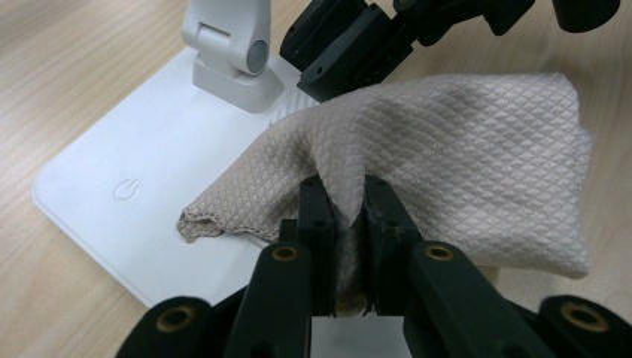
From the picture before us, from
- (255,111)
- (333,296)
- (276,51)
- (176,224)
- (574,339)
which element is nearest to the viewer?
(574,339)

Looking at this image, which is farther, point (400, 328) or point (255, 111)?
point (255, 111)

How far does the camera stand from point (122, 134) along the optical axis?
5.82 inches

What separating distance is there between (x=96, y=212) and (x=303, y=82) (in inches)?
3.85

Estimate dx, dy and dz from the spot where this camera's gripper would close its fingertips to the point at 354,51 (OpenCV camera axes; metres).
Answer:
(0.005, -0.055, 0.007)

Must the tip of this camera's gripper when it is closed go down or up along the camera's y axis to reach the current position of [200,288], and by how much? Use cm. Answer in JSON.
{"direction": "down", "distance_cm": 2.9}

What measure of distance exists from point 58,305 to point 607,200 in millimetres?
223

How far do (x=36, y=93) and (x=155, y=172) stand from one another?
0.404ft

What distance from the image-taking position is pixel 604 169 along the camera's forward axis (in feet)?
0.463

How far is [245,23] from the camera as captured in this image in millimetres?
124

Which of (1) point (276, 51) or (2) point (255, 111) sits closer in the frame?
(2) point (255, 111)

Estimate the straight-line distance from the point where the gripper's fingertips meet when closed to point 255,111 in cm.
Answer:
6.3

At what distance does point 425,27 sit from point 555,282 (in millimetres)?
103

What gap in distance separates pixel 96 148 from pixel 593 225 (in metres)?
0.213

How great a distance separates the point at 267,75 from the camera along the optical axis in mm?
143

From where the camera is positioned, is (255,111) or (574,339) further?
(255,111)

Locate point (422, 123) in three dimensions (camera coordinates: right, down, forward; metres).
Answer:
(0.028, -0.015, 0.085)

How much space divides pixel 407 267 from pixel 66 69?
9.39 inches

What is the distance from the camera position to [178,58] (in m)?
0.171

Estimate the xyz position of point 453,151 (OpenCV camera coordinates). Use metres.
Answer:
(0.038, -0.008, 0.088)

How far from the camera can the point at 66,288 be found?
0.414ft

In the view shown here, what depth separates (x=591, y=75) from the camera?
0.565 feet

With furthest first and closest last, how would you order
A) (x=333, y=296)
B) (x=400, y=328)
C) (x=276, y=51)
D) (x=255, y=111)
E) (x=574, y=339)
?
1. (x=276, y=51)
2. (x=255, y=111)
3. (x=400, y=328)
4. (x=333, y=296)
5. (x=574, y=339)

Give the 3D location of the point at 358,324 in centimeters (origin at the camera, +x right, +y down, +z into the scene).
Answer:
(1.3, 4.5, 10.1)

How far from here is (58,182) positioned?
137 mm

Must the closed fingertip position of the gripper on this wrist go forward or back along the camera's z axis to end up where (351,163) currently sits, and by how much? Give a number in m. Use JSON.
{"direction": "back", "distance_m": 0.033}

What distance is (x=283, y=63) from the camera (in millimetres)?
163
